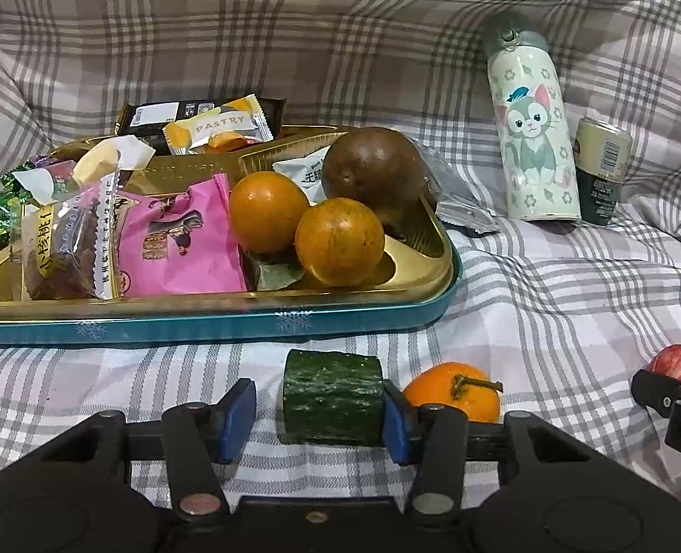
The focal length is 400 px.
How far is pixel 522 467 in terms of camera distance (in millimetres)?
69

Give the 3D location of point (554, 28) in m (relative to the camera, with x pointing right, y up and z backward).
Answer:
(0.207, 0.239, -0.282)

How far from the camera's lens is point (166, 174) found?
0.739ft

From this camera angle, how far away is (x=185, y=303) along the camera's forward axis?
0.168 metres

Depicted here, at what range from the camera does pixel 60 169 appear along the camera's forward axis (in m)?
0.222

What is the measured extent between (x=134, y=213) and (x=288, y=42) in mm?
217

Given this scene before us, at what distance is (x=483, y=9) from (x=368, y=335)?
0.952 ft

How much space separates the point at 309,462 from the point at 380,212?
0.446 feet

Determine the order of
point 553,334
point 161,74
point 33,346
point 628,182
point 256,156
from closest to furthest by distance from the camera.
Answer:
point 33,346
point 553,334
point 256,156
point 161,74
point 628,182

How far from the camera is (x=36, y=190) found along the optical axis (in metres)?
0.191

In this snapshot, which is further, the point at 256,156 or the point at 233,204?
the point at 256,156

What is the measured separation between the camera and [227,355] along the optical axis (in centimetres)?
18.0

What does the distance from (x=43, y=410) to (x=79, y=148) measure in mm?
218

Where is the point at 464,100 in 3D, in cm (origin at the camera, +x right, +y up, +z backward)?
(12.1, 17.1, -34.3)

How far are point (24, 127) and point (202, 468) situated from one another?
0.353 metres

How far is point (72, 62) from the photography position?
25.5cm

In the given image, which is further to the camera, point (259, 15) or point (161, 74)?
point (161, 74)

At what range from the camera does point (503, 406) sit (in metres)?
0.172

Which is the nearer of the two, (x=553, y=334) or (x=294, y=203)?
(x=294, y=203)

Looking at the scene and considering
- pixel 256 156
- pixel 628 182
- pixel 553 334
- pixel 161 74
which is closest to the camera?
pixel 553 334

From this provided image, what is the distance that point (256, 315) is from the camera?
175 millimetres

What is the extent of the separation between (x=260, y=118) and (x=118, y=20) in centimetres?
15.6

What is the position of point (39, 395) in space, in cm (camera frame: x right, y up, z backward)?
(-14.9, -5.7, -14.8)
